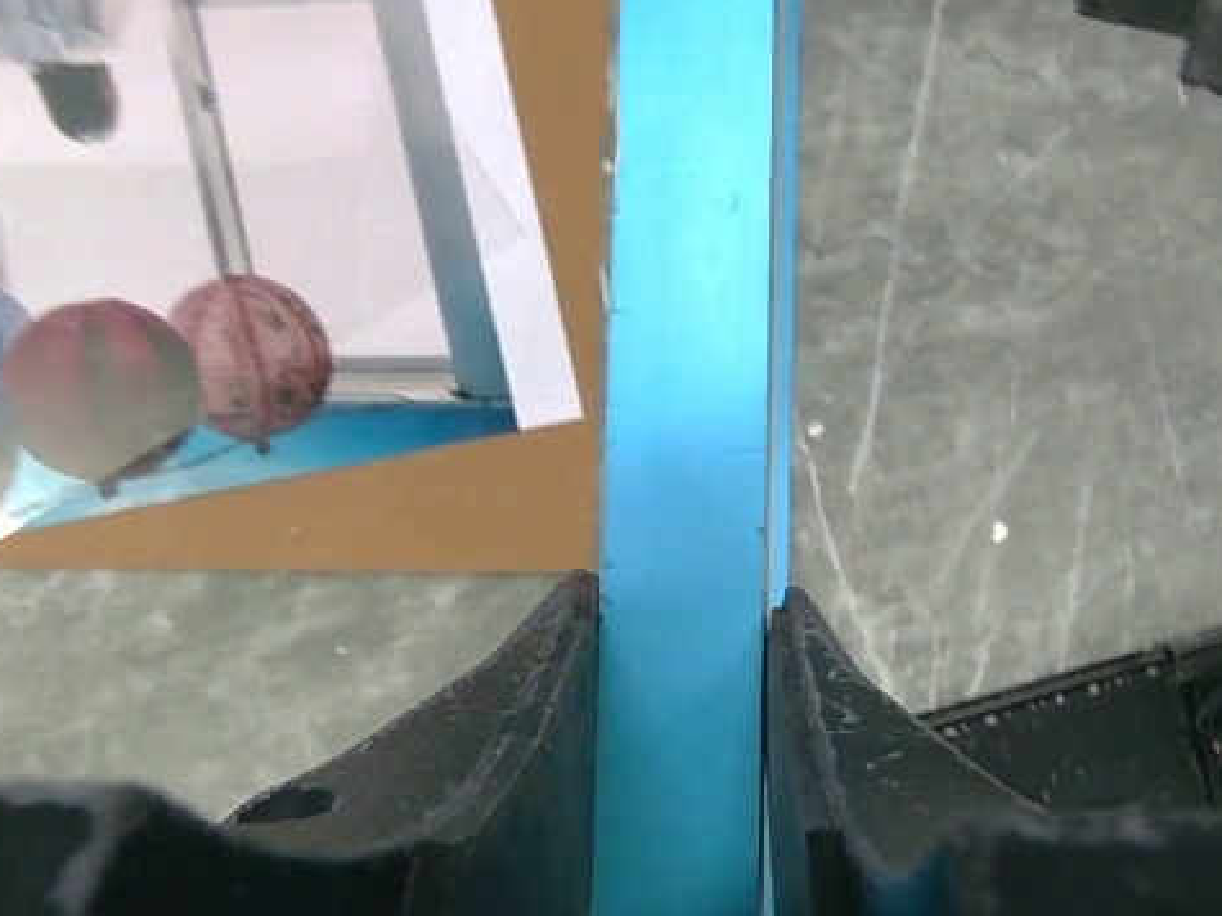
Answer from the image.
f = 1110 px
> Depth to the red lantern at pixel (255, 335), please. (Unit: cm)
40.0 cm
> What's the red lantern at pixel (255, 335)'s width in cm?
4.5 cm
